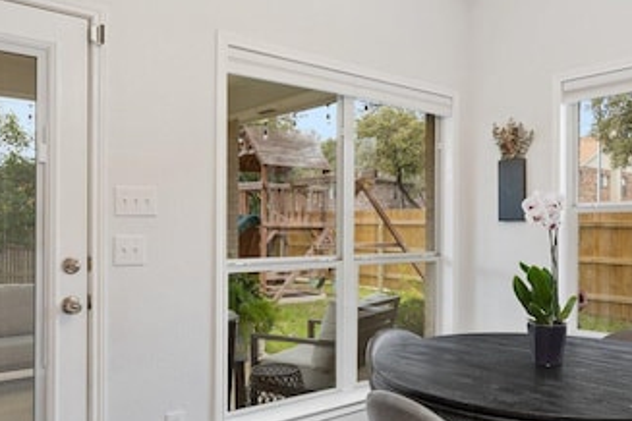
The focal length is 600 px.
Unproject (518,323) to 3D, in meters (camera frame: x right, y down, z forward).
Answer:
(1.18, 0.66, 3.39)

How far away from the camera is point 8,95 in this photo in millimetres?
2272

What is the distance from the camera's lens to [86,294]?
2.36 metres

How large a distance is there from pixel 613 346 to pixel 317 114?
5.93 ft

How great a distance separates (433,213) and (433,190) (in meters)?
0.15

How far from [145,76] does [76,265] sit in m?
0.80

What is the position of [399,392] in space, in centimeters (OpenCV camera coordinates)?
(25, 54, 174)

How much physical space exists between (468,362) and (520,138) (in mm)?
1847

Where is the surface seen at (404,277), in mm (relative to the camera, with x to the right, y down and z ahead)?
(545, 408, 3598)

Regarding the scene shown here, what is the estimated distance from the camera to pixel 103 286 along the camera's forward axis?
7.79ft

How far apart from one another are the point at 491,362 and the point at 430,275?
1776 millimetres

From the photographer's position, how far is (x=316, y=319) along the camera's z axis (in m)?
3.24

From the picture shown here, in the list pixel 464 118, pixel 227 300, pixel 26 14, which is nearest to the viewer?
pixel 26 14

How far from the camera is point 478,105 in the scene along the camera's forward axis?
3711mm

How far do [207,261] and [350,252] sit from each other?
0.92 meters

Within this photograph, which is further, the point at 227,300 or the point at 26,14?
the point at 227,300

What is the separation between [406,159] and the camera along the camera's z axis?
142 inches

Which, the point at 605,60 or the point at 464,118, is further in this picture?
the point at 464,118

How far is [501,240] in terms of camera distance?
3.52 m

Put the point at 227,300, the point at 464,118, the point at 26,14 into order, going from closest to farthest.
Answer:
the point at 26,14 < the point at 227,300 < the point at 464,118

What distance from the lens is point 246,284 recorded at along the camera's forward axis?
296cm

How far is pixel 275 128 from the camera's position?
305 cm

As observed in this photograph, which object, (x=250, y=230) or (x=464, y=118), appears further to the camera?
(x=464, y=118)
